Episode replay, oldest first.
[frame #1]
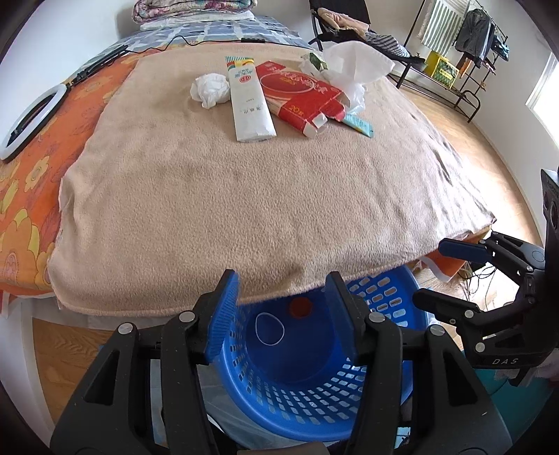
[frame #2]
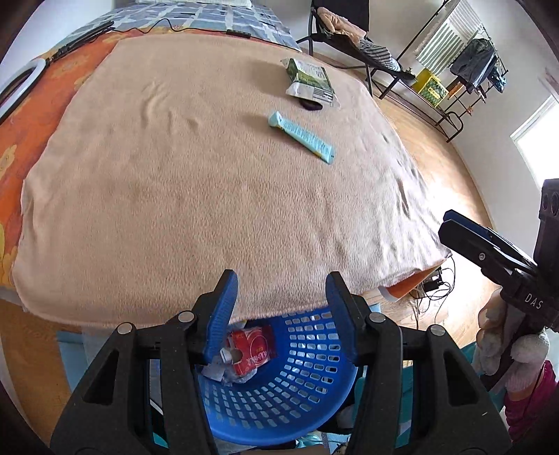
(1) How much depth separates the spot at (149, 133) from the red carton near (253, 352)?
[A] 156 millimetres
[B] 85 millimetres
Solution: [A]
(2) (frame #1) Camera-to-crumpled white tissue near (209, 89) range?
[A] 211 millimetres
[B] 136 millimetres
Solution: [A]
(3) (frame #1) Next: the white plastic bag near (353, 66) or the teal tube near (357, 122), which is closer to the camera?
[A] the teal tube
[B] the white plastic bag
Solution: [B]
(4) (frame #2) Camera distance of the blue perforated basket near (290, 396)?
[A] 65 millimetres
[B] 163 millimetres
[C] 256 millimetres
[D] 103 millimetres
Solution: [C]
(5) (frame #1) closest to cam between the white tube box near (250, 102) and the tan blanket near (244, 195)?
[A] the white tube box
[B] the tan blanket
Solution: [B]
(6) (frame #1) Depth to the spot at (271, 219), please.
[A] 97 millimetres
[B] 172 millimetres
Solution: [B]
